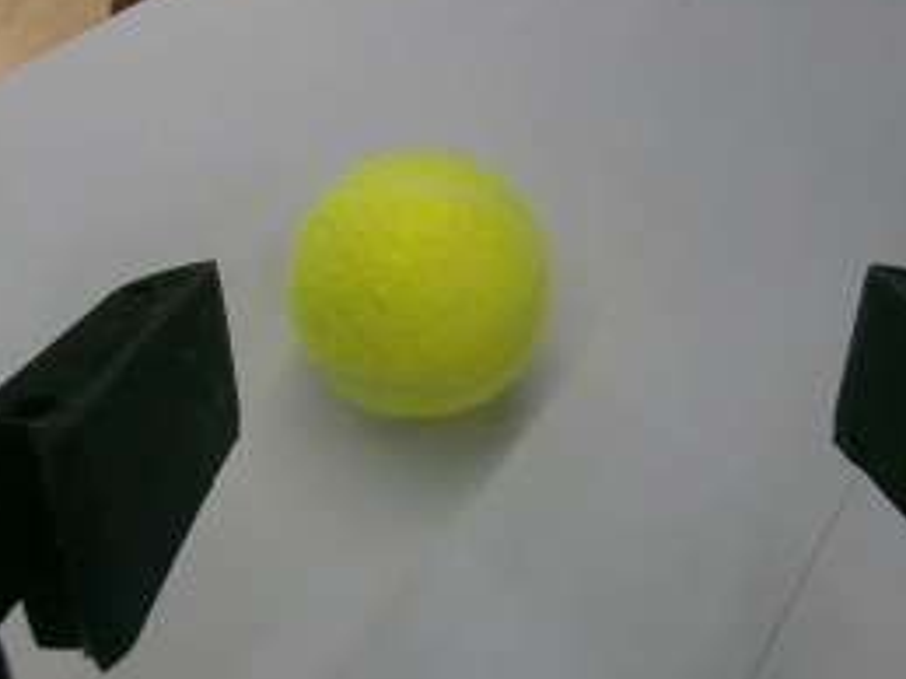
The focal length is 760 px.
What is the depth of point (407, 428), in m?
0.21
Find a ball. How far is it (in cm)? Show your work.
Pixel: (425, 285)
Edges: (419, 152), (419, 418)
Apparent size = 418 - 152 = 266 px
Actual size: about 6.3 cm
Depth = focal length * actual size / apparent size = 760 * 6.3 / 266 = 18.0 cm
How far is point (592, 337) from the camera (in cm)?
23.3
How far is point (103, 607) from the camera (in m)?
0.07
